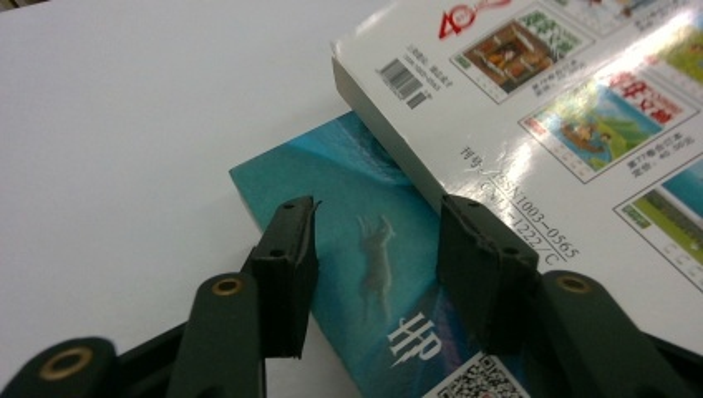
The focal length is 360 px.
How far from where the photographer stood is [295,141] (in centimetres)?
14.1

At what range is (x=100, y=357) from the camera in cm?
5.2

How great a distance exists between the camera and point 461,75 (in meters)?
0.11

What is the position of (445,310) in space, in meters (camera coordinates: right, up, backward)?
(0.024, -0.029, -0.092)

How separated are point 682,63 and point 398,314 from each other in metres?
0.12

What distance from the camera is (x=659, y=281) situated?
7.9 cm

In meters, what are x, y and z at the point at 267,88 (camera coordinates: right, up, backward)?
(-0.055, 0.072, -0.235)

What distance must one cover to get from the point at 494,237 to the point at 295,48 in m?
0.23

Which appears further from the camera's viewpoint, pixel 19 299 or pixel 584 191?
pixel 19 299

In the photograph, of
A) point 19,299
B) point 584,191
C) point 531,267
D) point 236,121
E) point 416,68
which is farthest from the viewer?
point 236,121

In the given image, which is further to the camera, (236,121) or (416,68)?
(236,121)

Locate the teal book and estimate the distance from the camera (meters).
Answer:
(349, 206), 0.123 meters

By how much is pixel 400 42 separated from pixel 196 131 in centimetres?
14.0

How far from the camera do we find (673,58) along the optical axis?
0.11 metres

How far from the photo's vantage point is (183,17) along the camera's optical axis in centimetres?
29.8

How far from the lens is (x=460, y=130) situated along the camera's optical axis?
0.10m

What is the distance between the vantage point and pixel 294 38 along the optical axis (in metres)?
0.27

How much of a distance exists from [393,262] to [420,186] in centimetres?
2.5
